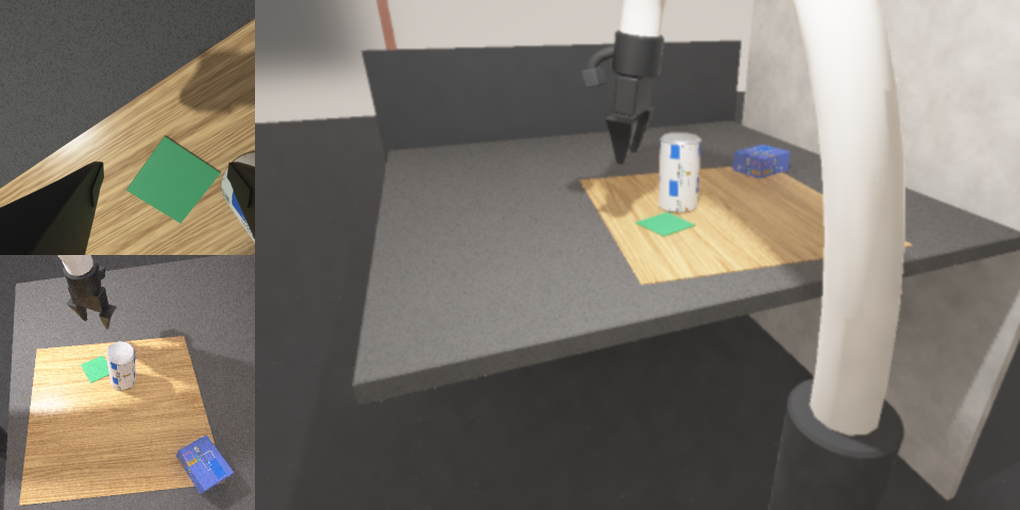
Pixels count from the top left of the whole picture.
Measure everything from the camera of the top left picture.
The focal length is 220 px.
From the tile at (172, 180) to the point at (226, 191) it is 5.1 cm.
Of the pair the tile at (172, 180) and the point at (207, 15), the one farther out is the tile at (172, 180).
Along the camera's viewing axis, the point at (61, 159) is 22.6 cm out.
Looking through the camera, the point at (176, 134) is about 21.3 cm away.
